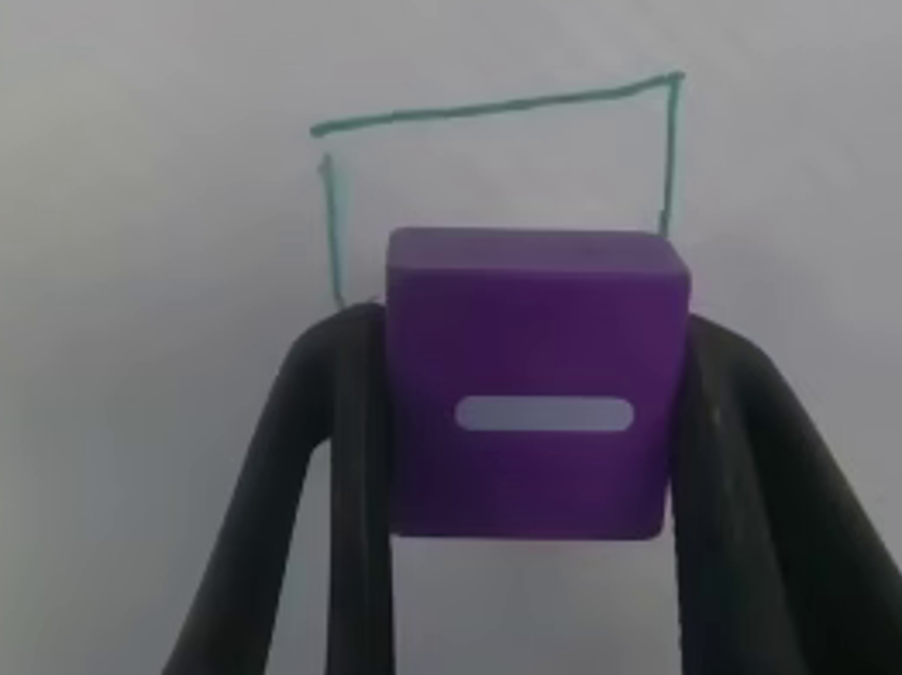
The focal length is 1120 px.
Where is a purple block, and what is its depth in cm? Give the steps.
Location: (531, 315)
Edges: (532, 535), (538, 232)
Span in the image = √((538 - 532)² + (535 - 232)²) = 303 px
Physical span ≈ 3.2 cm
Distance from the camera = focal length · physical span / span in the image = 1120 · 3.2 / 303 = 11.8 cm
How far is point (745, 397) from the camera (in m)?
0.106
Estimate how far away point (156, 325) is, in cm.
15.0
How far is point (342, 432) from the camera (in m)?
0.102
